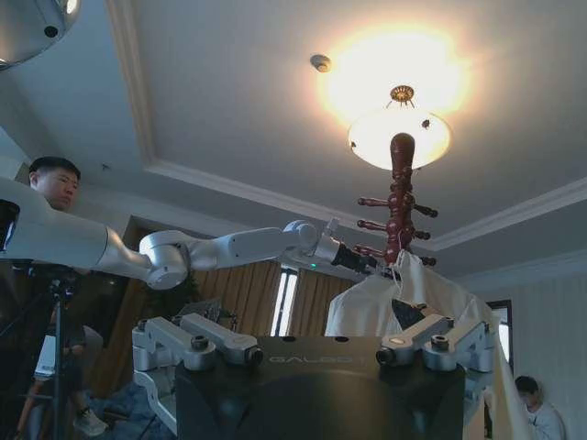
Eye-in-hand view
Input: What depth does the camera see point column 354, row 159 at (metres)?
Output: 3.008
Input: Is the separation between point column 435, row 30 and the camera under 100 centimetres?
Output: No
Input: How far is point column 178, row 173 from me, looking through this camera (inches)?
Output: 148.0
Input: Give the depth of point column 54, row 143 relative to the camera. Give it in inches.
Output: 138.0
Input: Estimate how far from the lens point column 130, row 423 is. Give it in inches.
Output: 123.3
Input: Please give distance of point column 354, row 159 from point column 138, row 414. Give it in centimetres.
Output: 305.1
